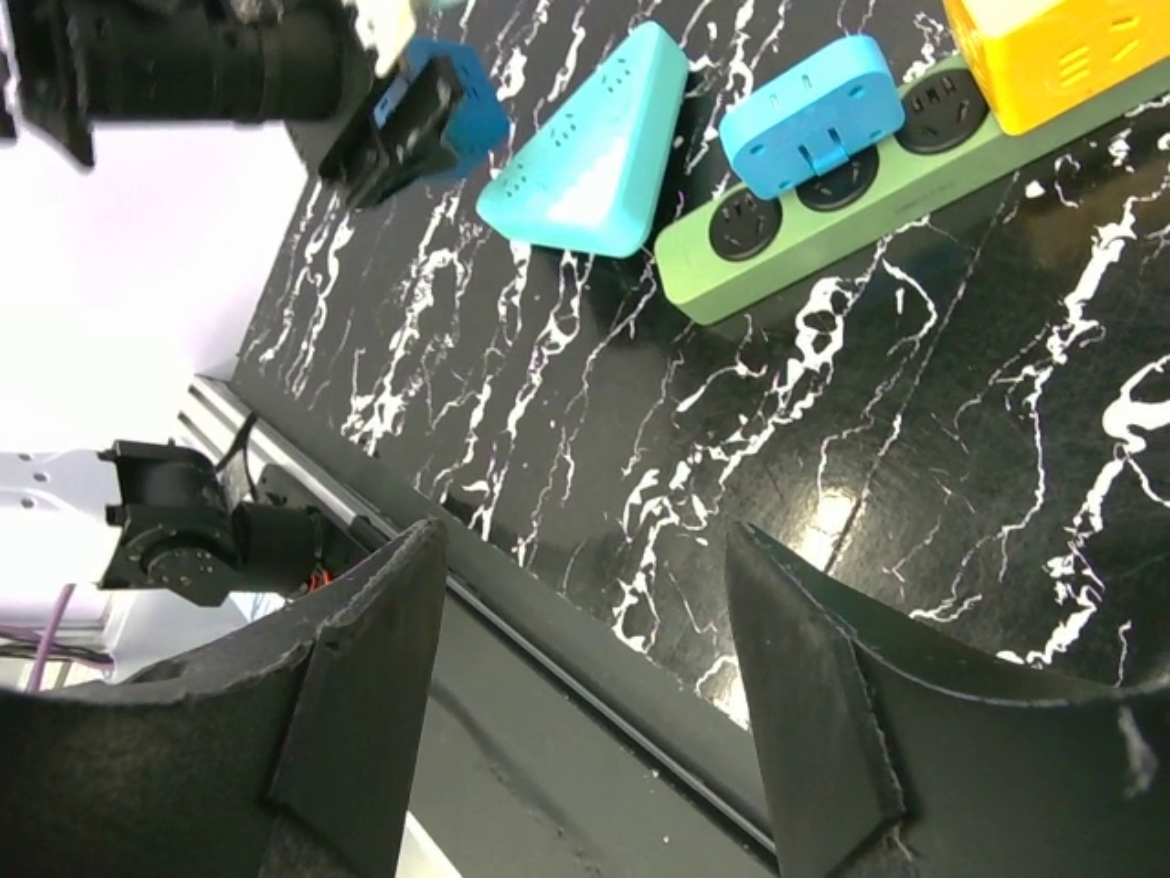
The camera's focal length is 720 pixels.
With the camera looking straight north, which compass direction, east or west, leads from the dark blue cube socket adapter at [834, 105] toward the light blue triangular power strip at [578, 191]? west
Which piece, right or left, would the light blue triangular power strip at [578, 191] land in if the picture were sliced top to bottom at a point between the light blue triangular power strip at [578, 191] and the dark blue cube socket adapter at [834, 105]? left
